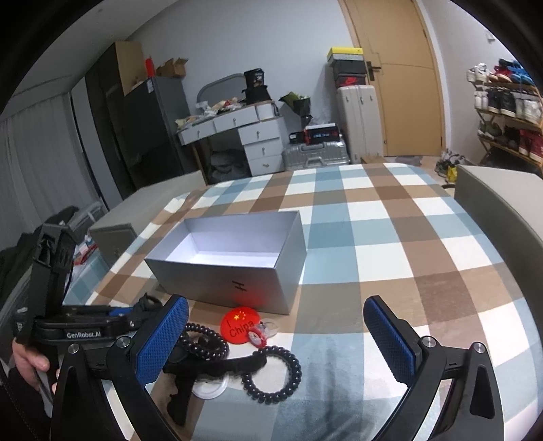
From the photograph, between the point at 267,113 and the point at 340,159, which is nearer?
the point at 340,159

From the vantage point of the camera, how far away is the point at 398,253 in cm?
22.7

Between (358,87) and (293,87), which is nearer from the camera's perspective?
(358,87)

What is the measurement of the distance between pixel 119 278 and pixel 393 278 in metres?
0.458

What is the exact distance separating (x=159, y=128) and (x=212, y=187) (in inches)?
65.87

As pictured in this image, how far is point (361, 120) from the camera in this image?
1.328 m

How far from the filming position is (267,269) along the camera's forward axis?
6.59 inches

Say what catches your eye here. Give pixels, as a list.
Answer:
- black coil hair tie [271,372]
- silver box [234,264]

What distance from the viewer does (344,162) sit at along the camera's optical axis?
4.495 feet

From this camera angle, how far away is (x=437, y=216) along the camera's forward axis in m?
0.263

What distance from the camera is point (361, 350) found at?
14.6cm

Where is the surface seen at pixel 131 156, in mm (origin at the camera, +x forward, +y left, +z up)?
(1907, 1723, 943)

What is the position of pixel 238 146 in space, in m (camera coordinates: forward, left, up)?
(2.067, 0.412, 0.951)

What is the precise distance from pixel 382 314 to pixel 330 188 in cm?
37.0

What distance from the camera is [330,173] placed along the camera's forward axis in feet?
1.657

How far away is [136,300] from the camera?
0.259 meters

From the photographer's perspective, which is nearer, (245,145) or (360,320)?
(360,320)

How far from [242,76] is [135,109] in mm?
1162
